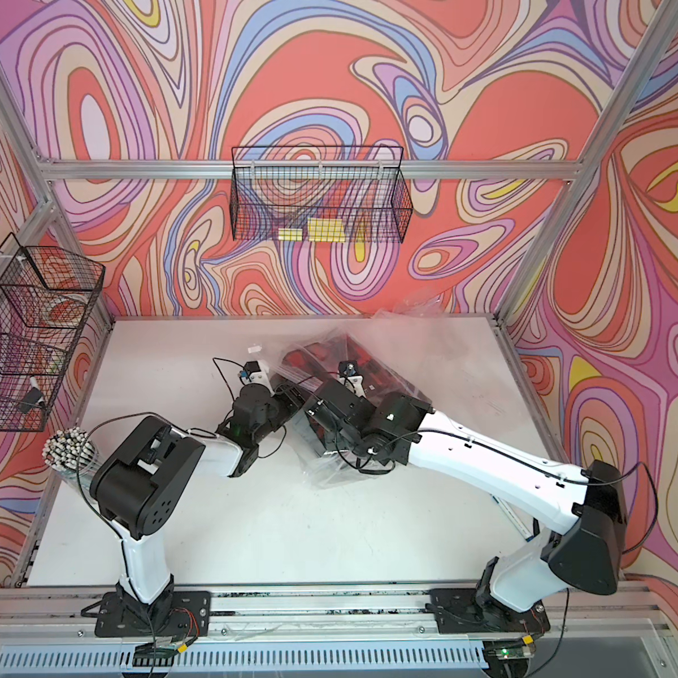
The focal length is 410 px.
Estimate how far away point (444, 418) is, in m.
0.515
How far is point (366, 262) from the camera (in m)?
1.143
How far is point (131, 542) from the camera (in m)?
0.527
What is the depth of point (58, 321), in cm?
82.4
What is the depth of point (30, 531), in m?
0.894
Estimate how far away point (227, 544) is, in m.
0.928
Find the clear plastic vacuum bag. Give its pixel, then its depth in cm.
(352, 400), 57.8 cm
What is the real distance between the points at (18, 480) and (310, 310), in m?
0.847
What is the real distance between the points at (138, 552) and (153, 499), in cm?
11.3
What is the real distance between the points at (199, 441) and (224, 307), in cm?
72.1
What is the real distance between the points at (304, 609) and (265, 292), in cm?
79.6
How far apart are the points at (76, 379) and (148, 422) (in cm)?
66.3
